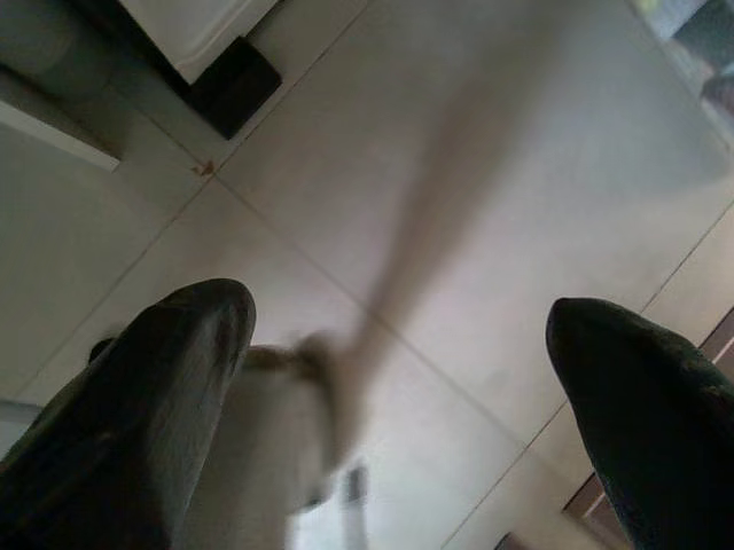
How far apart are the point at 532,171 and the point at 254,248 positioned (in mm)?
399

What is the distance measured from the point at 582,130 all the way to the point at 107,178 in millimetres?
648

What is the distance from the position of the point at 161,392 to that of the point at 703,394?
0.07 meters

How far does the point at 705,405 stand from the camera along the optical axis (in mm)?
61

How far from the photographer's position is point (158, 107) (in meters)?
0.61

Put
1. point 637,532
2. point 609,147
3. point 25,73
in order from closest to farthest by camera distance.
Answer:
point 637,532
point 25,73
point 609,147

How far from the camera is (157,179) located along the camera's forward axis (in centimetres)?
61.0

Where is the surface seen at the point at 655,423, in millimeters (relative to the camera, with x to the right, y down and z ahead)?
(42, 23, 68)

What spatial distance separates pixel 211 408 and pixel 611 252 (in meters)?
0.69

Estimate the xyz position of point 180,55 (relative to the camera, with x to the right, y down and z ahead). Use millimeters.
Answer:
(-225, -257, 556)

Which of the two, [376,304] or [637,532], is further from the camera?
[376,304]

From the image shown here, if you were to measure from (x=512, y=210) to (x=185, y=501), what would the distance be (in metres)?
0.63

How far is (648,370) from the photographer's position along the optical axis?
0.229 ft

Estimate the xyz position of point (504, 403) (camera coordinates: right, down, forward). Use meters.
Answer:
(0.192, 0.190, 0.655)

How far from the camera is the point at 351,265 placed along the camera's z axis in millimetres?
631

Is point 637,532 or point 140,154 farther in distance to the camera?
point 140,154

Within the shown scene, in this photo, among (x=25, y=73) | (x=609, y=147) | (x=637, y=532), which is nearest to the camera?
(x=637, y=532)

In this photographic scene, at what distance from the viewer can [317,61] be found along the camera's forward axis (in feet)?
2.05

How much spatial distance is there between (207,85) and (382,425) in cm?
50.4

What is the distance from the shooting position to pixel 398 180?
63.4cm

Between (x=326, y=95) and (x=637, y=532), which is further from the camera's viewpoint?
(x=326, y=95)

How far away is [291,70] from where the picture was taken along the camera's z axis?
62.1 cm

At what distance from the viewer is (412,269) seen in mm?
639
